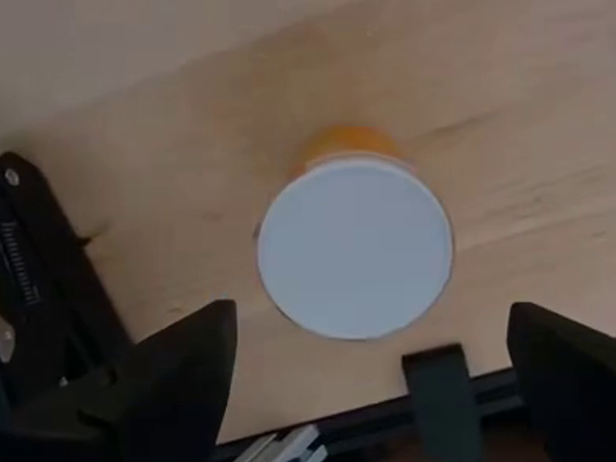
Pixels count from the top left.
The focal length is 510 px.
Prompt: Any idea how wide the white cap is? Reply in plain English.
Response: The estimated width of the white cap is 4.2 cm.

